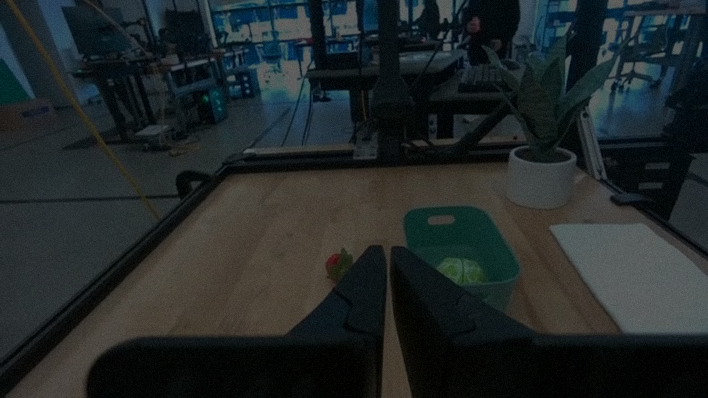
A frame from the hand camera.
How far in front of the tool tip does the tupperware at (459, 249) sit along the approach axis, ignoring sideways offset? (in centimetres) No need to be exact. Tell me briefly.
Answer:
32 cm or so.
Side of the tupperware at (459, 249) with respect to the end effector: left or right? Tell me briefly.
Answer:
From what I can see, right.
